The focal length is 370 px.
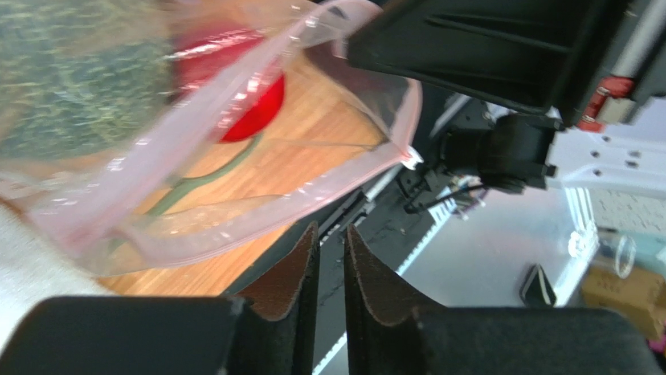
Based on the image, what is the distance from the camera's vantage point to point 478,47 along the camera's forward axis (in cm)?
13.3

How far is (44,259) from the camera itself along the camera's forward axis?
9.38 inches

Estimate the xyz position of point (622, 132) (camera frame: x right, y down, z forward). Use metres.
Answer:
(0.277, -0.053, 0.348)

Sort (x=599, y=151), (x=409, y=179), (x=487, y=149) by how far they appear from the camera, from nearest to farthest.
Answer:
(x=599, y=151)
(x=487, y=149)
(x=409, y=179)

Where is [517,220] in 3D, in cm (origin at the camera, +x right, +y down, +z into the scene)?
(32.4, 5.7, 64.8)

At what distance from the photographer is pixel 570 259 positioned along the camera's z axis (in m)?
0.796

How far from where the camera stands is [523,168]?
38.4 cm

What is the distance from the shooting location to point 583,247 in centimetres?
82.6

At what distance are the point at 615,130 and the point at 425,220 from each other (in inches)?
9.25

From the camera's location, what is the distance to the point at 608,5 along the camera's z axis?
4.12 inches

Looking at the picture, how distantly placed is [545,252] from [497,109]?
35.0 centimetres

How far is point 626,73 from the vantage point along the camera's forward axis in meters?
0.111

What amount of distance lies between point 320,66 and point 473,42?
0.269m

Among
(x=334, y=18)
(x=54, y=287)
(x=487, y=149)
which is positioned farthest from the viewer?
(x=487, y=149)

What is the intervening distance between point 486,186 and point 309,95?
23.3cm

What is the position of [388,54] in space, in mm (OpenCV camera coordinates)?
(22, -52, 144)

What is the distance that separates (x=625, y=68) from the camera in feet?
0.360

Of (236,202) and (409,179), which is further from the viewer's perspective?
(409,179)

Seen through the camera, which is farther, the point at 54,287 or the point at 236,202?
the point at 236,202

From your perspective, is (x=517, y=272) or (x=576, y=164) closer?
(x=576, y=164)

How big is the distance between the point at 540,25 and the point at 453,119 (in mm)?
393

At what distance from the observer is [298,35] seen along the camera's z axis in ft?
0.486

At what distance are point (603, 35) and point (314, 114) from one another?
300mm
